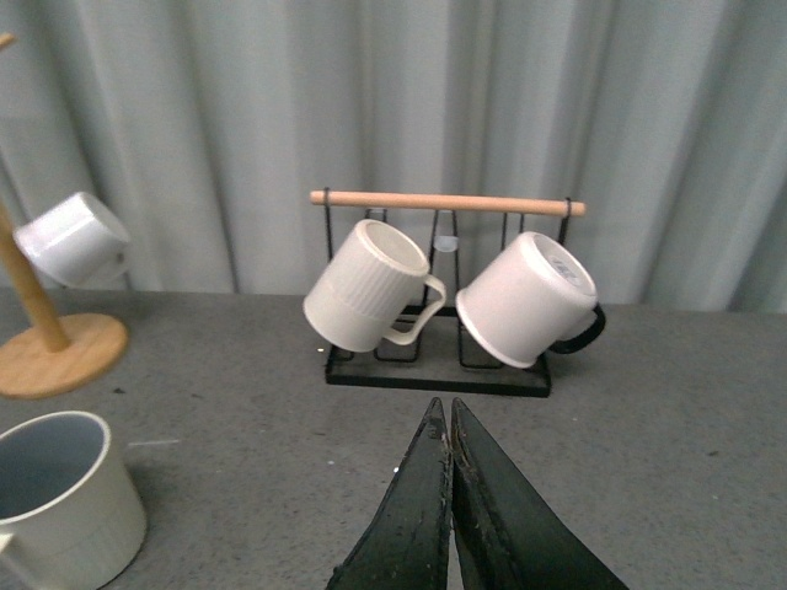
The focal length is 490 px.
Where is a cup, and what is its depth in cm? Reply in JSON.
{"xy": [378, 269], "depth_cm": 41.5}
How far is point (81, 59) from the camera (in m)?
0.494
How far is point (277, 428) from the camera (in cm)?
44.8
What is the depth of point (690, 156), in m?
0.560
